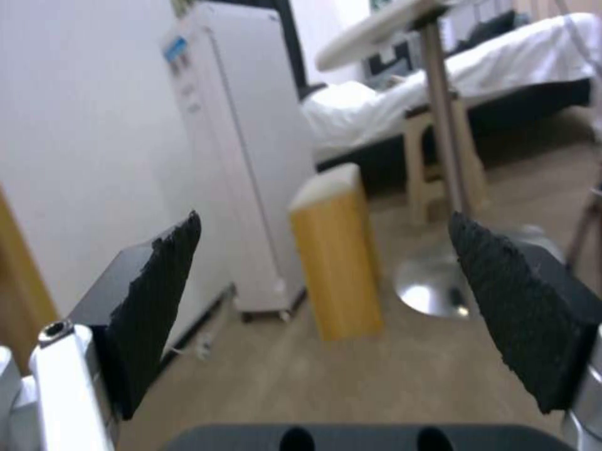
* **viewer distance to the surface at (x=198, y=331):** 162cm
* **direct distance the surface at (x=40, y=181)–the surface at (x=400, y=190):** 209cm
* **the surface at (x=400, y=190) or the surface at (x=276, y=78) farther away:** the surface at (x=400, y=190)
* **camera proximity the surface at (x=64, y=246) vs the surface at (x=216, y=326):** the surface at (x=64, y=246)
